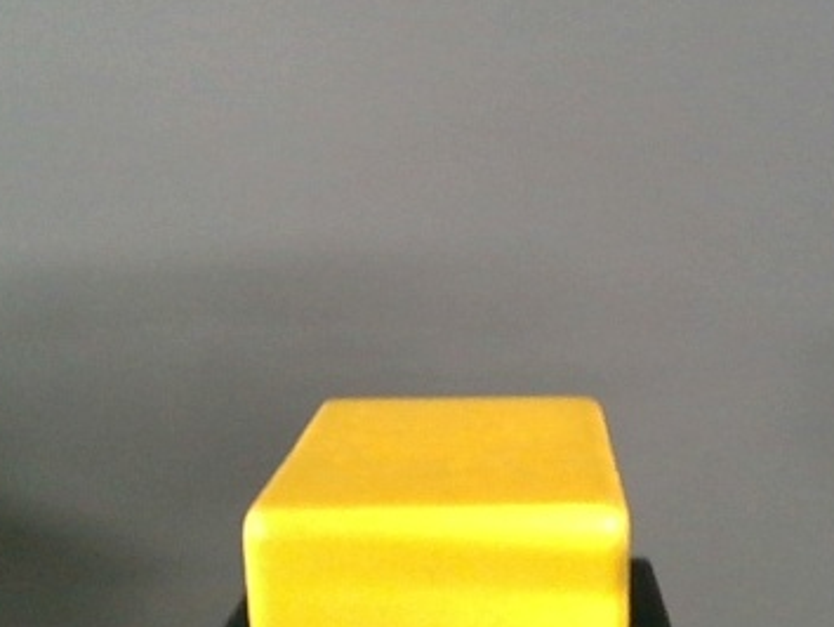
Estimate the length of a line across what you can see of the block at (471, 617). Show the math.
Physical span ≈ 5.0 cm
Edge pixels: (250, 617), (627, 617)
Apparent span = 627 - 250 = 377 px
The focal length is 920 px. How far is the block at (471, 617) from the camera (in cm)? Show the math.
Depth = focal length · physical span / apparent span = 920 · 5.0 / 377 = 12.2 cm
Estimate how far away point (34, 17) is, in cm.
39.6
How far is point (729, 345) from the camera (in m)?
0.390
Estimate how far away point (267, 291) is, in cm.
41.4
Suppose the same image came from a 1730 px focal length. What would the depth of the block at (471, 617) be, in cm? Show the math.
Depth = focal length · physical span / apparent span = 1730 · 5.0 / 377 = 22.9 cm
